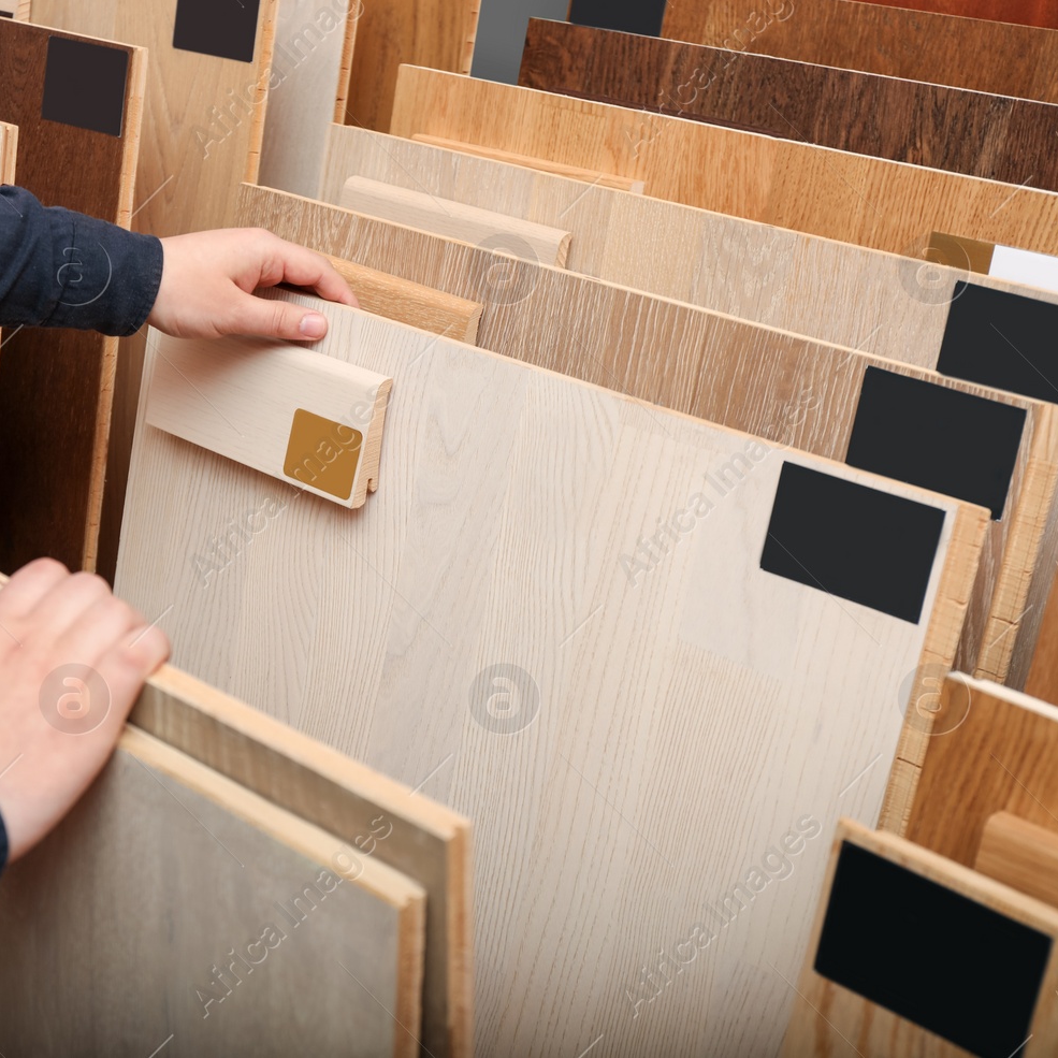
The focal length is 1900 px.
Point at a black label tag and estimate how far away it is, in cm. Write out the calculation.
Pixel: (853, 541)
Endpoints: (773, 508), (928, 573)
Apparent size = sqrt((928 - 773)**2 + (573 - 508)**2) = 168 px
Actual size ~ 8.0 cm
Depth = focal length * actual size / apparent size = 1900 * 8.0 / 168 = 90.5 cm
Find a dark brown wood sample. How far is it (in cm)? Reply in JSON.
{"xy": [55, 169], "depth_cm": 136.1}
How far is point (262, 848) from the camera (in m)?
0.756
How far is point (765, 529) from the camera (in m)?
0.936
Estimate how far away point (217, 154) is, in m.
1.433
